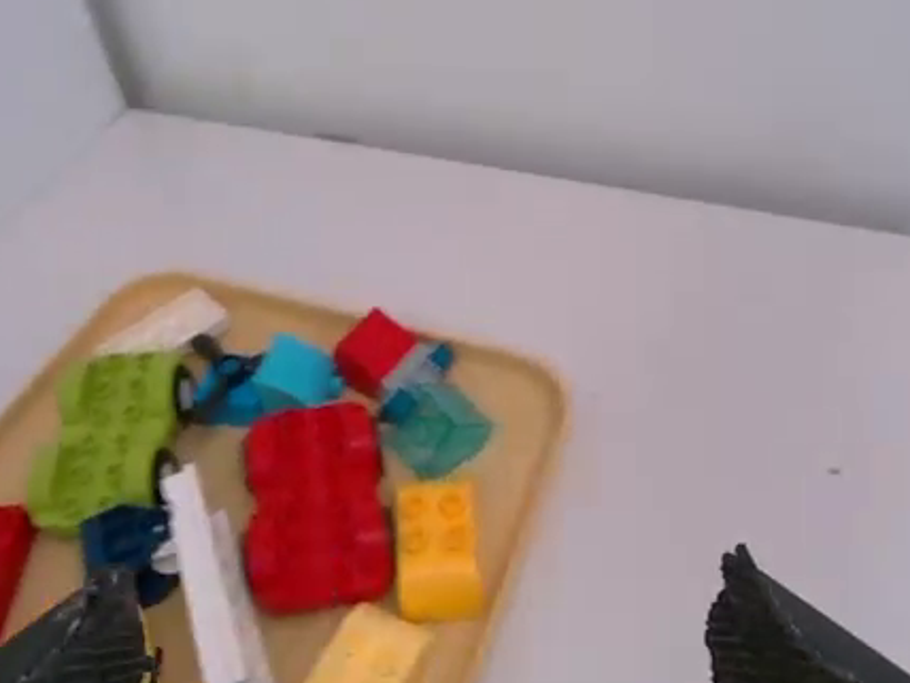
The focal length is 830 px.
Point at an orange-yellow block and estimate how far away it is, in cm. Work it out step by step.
Pixel: (441, 545)
Edges: (429, 482), (443, 622)
Size in pixels = sqrt((443 - 429)^2 + (622 - 482)^2) = 141 px
Actual size ≈ 5.8 cm
Distance from the camera = focal length * actual size / size in pixels = 830 * 5.8 / 141 = 34.1 cm
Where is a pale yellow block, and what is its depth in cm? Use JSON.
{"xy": [368, 669], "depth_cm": 30.5}
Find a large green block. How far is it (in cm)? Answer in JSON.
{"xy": [113, 437], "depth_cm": 38.5}
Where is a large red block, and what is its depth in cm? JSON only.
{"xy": [313, 530], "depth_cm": 34.3}
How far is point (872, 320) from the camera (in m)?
0.436
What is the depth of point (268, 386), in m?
0.395
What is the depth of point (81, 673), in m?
0.078
